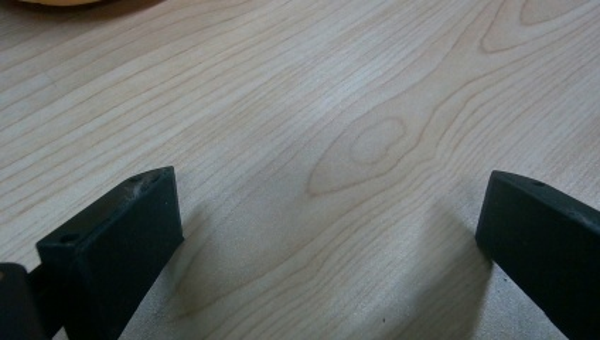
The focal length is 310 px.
[request] Let me know the depth of the spot at pixel (517, 241).
[A] 6.1 inches
[B] 2.9 inches
[reply] B
[request] i need the depth for the spot at pixel (387, 152)
[A] 7.0 inches
[B] 4.3 inches
[reply] B
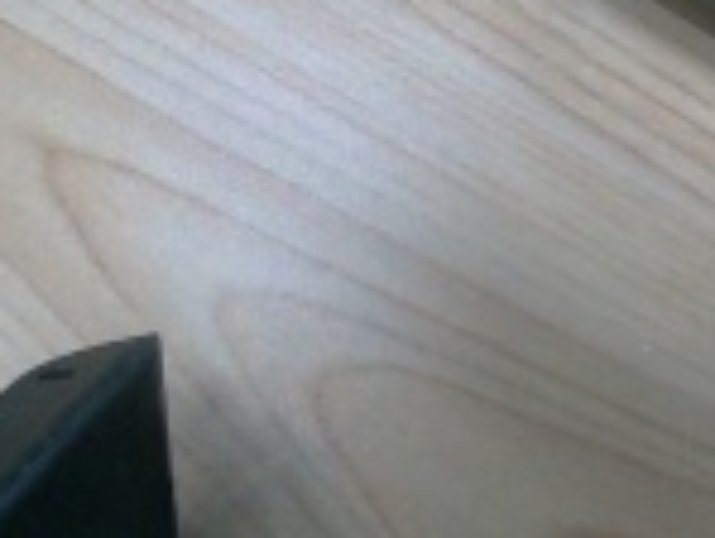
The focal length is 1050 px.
[request] Let me know the depth of the spot at pixel (189, 108).
[A] 2.9 inches
[B] 5.2 inches
[C] 17.8 inches
[D] 9.7 inches
[reply] B
[request] i need the depth for the spot at pixel (266, 218)
[A] 4.9 inches
[B] 2.6 inches
[reply] A
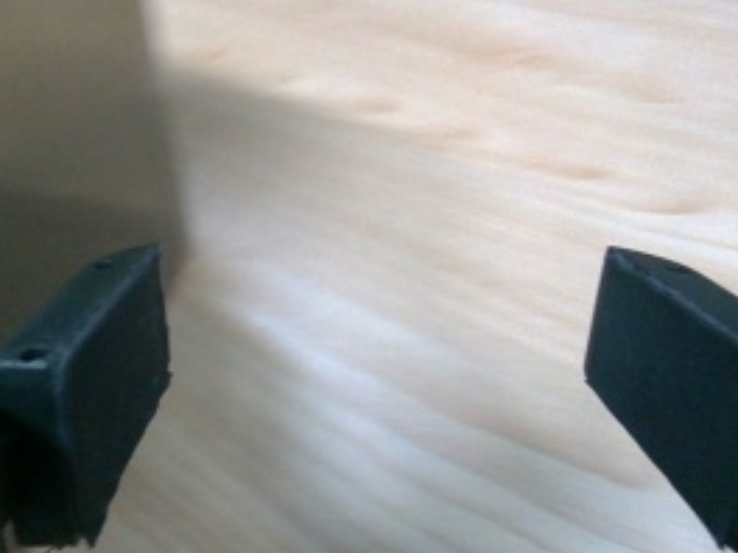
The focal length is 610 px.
[request] Let me know the depth of the spot at pixel (644, 520).
[A] 2.6 inches
[B] 5.7 inches
[reply] B
[request] i need the depth for the spot at pixel (348, 280)
[A] 7.5 inches
[B] 4.6 inches
[reply] A
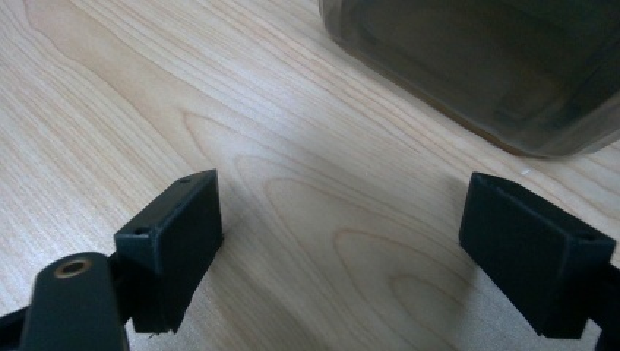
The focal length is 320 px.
[request] Let me know the depth of the spot at pixel (528, 252).
[A] 2.6 inches
[B] 3.8 inches
[reply] A
[request] i need the depth for the spot at pixel (427, 116)
[A] 18.4 inches
[B] 9.5 inches
[C] 4.9 inches
[D] 2.5 inches
[reply] C
